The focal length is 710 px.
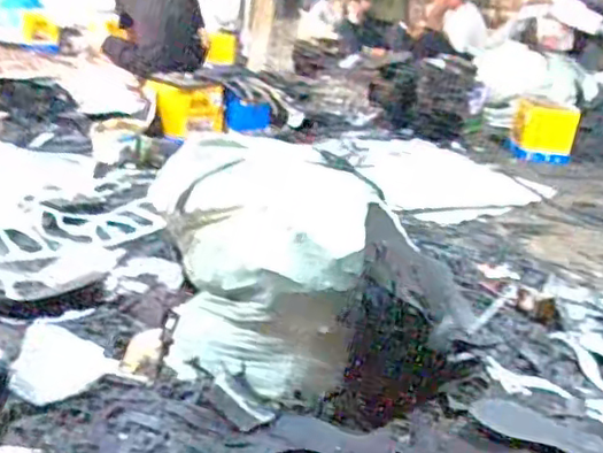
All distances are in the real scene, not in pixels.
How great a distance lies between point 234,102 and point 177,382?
1.696 metres

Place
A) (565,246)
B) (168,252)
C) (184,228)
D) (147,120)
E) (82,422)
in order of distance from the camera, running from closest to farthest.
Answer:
(82,422) < (184,228) < (168,252) < (565,246) < (147,120)

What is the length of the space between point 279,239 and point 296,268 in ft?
0.238

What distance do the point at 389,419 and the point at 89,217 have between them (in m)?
1.183

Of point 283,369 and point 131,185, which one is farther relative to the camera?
point 131,185

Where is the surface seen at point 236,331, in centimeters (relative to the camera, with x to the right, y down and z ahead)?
(-12.3, 19.7, 133.0)

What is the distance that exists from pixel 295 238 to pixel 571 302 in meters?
0.757

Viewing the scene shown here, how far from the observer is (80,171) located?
240.3cm

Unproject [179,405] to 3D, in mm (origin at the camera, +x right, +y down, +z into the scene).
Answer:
(-216, 317, 1261)

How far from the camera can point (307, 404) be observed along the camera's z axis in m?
1.232

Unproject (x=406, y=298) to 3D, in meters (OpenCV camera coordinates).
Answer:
(0.186, 0.128, 1.262)

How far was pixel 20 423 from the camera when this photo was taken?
1145 mm

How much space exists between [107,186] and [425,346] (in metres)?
1.443

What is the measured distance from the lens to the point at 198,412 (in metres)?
1.231

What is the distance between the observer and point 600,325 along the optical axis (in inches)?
62.41

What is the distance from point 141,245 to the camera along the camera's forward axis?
1.901m

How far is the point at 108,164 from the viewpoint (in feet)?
8.159

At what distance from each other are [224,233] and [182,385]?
1.039 feet

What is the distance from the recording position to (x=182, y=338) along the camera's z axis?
4.709ft

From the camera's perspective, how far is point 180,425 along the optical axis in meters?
1.173

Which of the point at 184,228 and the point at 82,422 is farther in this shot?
the point at 184,228

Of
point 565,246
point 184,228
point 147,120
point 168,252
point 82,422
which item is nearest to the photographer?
point 82,422

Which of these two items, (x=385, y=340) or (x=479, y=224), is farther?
(x=479, y=224)
